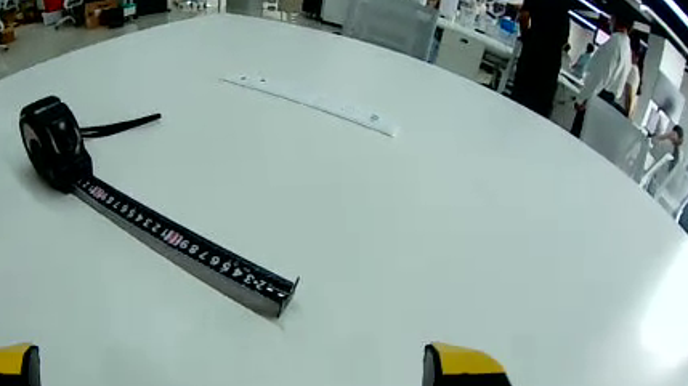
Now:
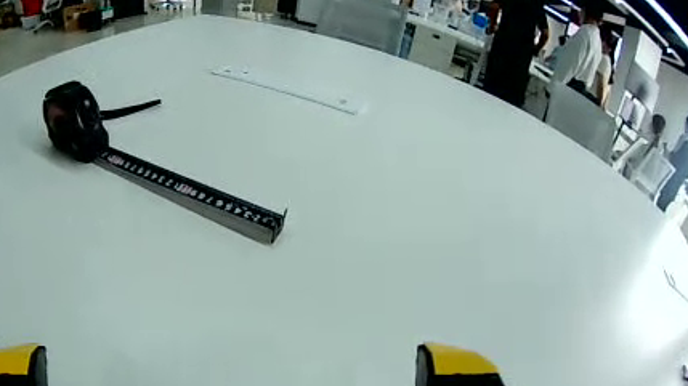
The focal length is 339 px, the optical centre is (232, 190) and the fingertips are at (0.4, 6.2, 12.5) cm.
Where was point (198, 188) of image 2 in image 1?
[190, 238]
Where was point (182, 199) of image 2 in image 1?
[169, 251]
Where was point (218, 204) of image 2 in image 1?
[214, 262]
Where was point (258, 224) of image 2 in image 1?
[262, 294]
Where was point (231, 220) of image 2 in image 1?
[229, 285]
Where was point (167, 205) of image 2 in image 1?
[152, 257]
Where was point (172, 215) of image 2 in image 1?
[157, 269]
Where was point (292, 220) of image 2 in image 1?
[302, 291]
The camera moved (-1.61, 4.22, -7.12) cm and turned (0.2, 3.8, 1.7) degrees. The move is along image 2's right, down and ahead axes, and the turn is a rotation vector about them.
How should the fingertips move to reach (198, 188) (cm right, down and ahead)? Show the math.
Match in image 1: (190, 238)
Lens distortion: small
Without the rotation = (190, 238) rotated by (-0.2, -3.8, -1.7) degrees = (168, 241)
Parallax in y = 241 - 188 = 53 px
Pixels from centre = 241 - 190 = 51 px
Depth = (focal length * move down - pixels from centre * move ahead) / parallax = (339 * 4.22 - 51 * (-7.12)) / 53 = (1430.58 - (-363.12)) / 53 = 1793.7 / 53 = 33.8 cm
Right of the camera = (x - centre x) * depth / focal length = (198 - 232) * 33.8 / 339 = -3.4 cm
Down from the camera = (y - centre y) * depth / focal length = (188 - 190) * 33.8 / 339 = -0.2 cm
From the fingertips = (right, down, depth) - fingertips = (-3.4, -0.2, 33.8) - (0.4, 6.2, 12.5) = (-3.8, -6.4, 21.3) cm
Is that point where the fingertips would close? no
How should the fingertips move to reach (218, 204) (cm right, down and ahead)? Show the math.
Match in image 1: (214, 262)
Lens distortion: small
Without the rotation = (214, 262) rotated by (-0.2, -3.8, -1.7) degrees = (194, 264)
Parallax in y = 264 - 204 = 60 px
Pixels from centre = 264 - 190 = 74 px
Depth = (focal length * move down - pixels from centre * move ahead) / parallax = (339 * 4.22 - 74 * (-7.12)) / 60 = (1430.58 - (-526.88)) / 60 = 1957.46 / 60 = 32.6 cm
Right of the camera = (x - centre x) * depth / focal length = (218 - 232) * 32.6 / 339 = -1.3 cm
Down from the camera = (y - centre y) * depth / focal length = (204 - 190) * 32.6 / 339 = 1.3 cm
From the fingertips = (right, down, depth) - fingertips = (-1.3, 1.3, 32.6) - (0.4, 6.2, 12.5) = (-1.7, -4.9, 20.1) cm
Is that point where the fingertips would close? no
